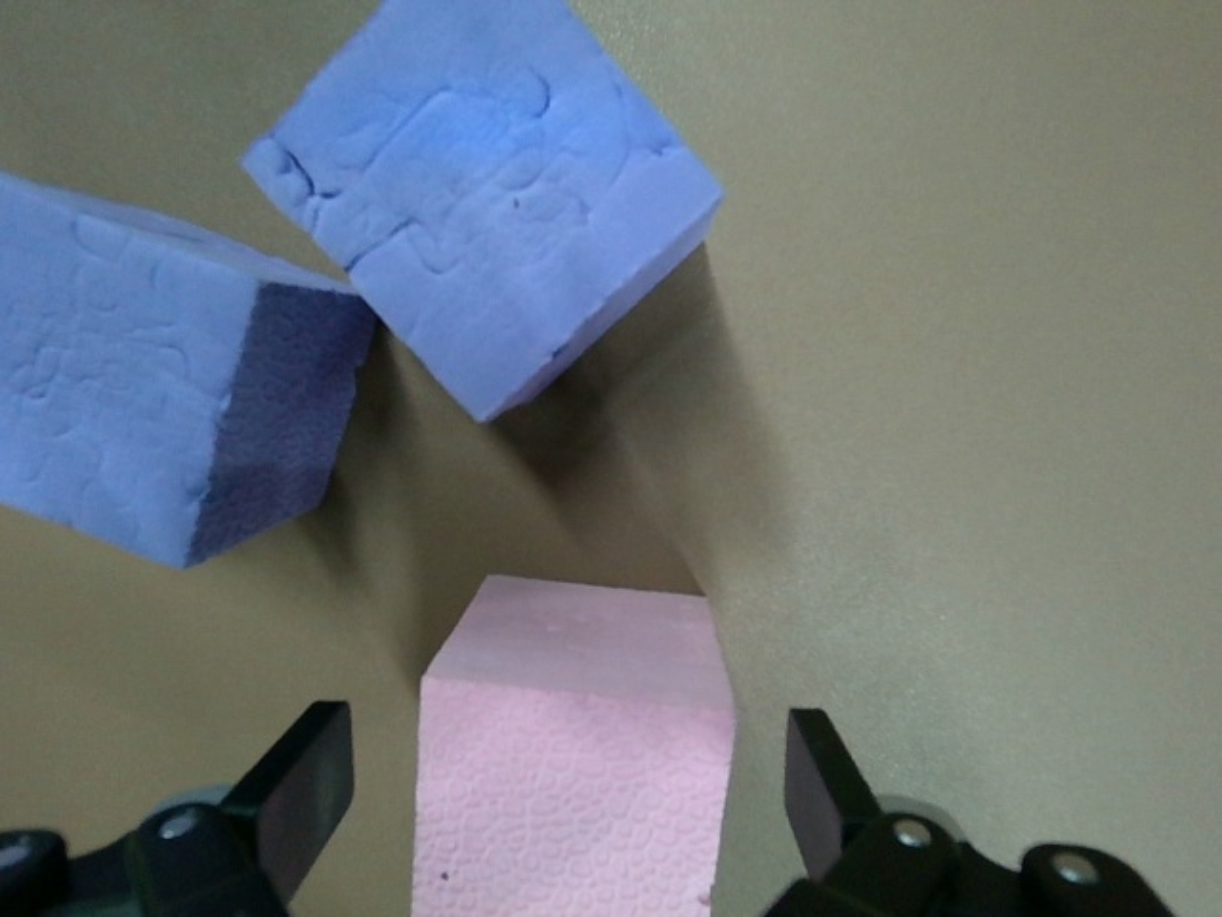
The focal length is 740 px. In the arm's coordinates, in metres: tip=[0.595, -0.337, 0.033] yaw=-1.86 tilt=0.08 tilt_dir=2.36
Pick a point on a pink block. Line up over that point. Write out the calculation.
Pink block: pixel (573, 757)
Where the gripper would land: (570, 746)
Error right in the image: about 0.003 m
Error up in the image: about 0.011 m
Image right, in the arm's axes = (cos(yaw), sin(yaw)) = (cos(-1.86), sin(-1.86)) = (-0.285, -0.958)
Image up, in the arm's axes = (-sin(yaw), cos(yaw)) = (0.958, -0.285)
Move = error right * image right + error up * image up = 0.003 * (-0.285, -0.958) + 0.011 * (0.958, -0.285) = (0.010, -0.006) m
New position = tip + move = (0.595, -0.337) + (0.010, -0.006) = (0.605, -0.343) m
Distance to move = sqrt(0.010^2 + (-0.006)^2) = 0.012 m
Lined up to begin with (within 0.02 m)? 0.012 < 0.02, so yes
